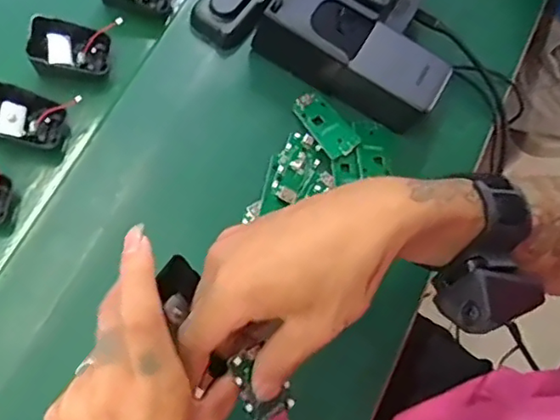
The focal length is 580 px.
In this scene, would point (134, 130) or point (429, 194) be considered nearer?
point (429, 194)

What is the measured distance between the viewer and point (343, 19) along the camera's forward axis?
48.6cm

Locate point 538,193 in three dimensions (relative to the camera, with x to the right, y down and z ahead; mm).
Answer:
(154, -11, 378)

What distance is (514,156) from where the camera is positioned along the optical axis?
2.879 feet

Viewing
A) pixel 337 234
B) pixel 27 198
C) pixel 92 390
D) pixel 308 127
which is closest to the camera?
pixel 92 390

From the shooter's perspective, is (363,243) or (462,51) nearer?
(363,243)

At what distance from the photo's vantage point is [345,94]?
0.52m

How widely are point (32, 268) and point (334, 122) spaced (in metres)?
0.28

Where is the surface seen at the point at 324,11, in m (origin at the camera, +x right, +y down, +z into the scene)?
(0.035, -0.164, 0.483)

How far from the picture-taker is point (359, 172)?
50.2cm

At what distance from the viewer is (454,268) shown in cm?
35.9

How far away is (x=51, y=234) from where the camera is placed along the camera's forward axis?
43.8 cm

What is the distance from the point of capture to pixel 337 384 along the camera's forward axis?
18.55 inches

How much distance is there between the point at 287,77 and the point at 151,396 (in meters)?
0.34

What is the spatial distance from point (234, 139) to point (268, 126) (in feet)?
0.10

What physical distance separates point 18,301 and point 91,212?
0.09 metres

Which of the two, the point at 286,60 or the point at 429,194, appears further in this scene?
the point at 286,60

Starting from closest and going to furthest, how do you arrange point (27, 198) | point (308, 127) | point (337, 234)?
point (337, 234) < point (27, 198) < point (308, 127)

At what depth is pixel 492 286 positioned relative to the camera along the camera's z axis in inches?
13.23

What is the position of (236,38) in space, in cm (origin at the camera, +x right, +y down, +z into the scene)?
(-3.9, -15.5, 51.7)

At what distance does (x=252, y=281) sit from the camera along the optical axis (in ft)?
0.93

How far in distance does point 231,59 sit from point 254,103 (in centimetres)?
5.1

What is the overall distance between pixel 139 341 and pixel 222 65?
316 millimetres
